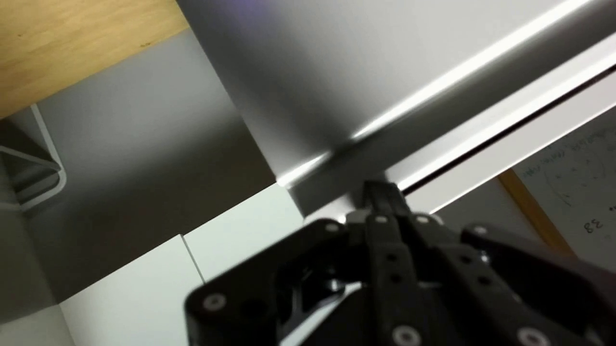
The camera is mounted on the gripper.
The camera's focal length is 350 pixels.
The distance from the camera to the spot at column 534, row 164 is 1.12 m.
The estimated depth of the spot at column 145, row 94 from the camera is 1.07 m.
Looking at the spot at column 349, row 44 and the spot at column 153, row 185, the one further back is the spot at column 153, row 185.
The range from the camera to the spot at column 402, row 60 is 0.18 m.
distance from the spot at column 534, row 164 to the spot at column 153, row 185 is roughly 1.18 m
